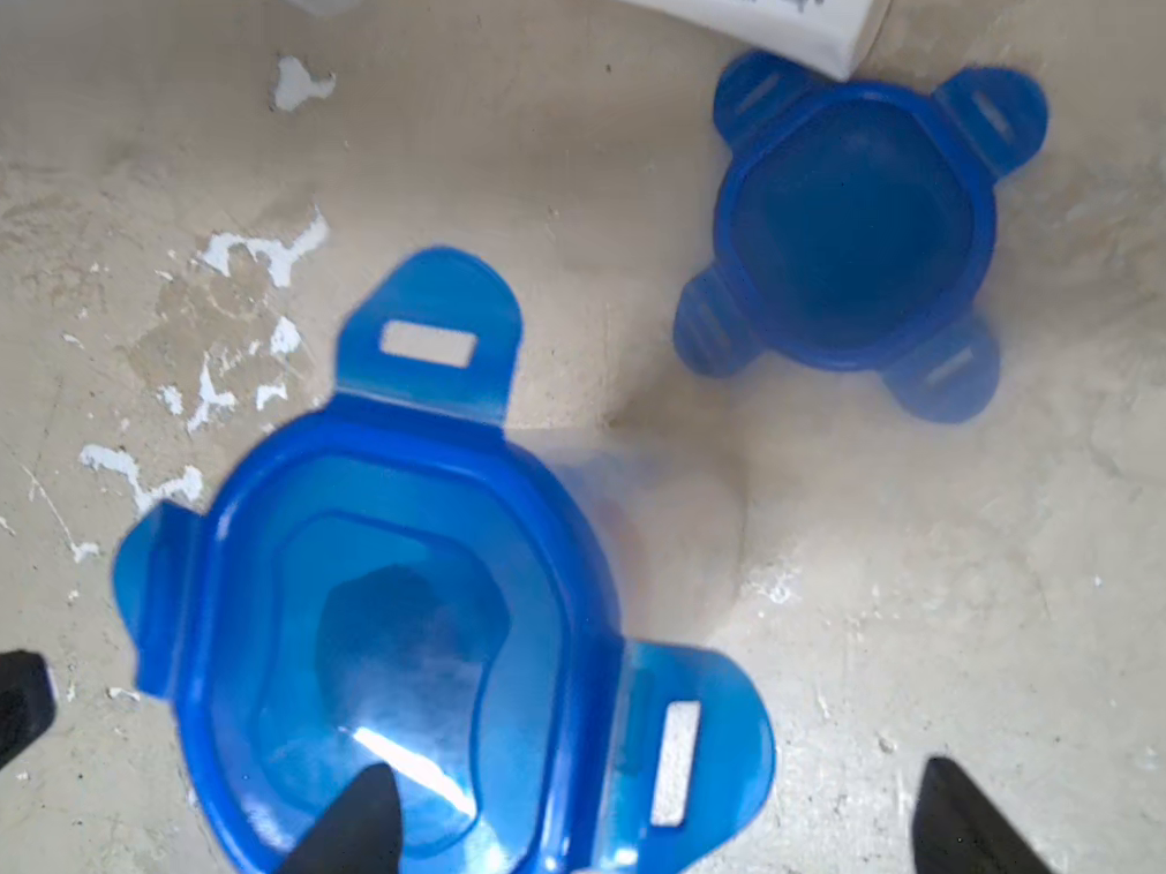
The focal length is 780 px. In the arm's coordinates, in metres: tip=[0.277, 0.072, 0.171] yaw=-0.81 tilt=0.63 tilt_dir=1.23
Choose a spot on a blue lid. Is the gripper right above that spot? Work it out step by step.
Blue lid: pixel (852, 230)
Going straight down, the gripper lands at: (703, 739)
Error right in the image: about 0.014 m
Error up in the image: about 0.104 m
Image right, in the arm's axes = (cos(yaw), sin(yaw)) = (cos(-0.81), sin(-0.81)) = (0.689, -0.724)
Image up, in the arm's axes = (-sin(yaw), cos(yaw)) = (0.724, 0.689)
Move = error right * image right + error up * image up = 0.014 * (0.689, -0.724) + 0.104 * (0.724, 0.689) = (0.085, 0.062) m
New position = tip + move = (0.277, 0.072) + (0.085, 0.062) = (0.362, 0.134) m
Distance to move = sqrt(0.085^2 + 0.062^2) = 0.105 m
Lined up (within 0.02 m)? 0.105 >= 0.02, so no
